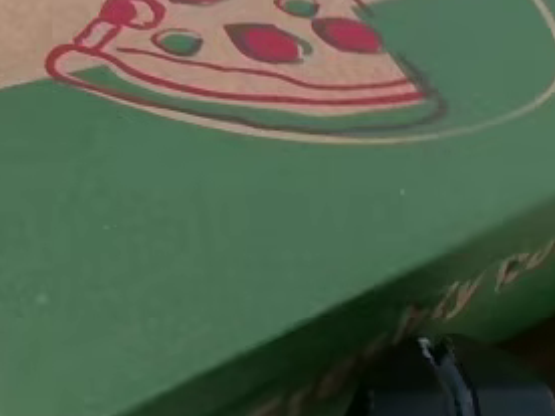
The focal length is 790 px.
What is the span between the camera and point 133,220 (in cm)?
8.1

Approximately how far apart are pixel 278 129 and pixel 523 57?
0.155 feet

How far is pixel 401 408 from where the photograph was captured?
0.07 metres

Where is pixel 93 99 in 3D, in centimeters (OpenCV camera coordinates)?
(-2.0, -1.2, 9.3)

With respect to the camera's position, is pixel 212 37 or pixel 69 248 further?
pixel 212 37

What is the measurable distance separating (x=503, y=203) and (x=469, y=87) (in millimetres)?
24

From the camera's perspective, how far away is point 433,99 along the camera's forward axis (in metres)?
0.11

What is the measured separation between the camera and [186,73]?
0.327 feet

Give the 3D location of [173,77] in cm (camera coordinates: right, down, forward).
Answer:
(-1.2, -1.5, 9.9)

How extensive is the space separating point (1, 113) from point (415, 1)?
6.9cm

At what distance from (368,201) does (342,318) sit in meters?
0.02

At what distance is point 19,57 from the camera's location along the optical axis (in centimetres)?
9.6

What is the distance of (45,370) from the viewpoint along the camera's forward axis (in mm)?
68

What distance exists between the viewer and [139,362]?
7.0 cm

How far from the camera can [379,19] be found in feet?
0.40

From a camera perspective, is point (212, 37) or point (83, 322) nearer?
point (83, 322)

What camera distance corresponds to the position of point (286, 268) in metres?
0.08

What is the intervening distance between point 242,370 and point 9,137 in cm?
3.5

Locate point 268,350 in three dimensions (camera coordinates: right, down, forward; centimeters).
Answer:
(-0.1, 1.4, 7.5)

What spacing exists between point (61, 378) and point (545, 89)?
8.2 centimetres
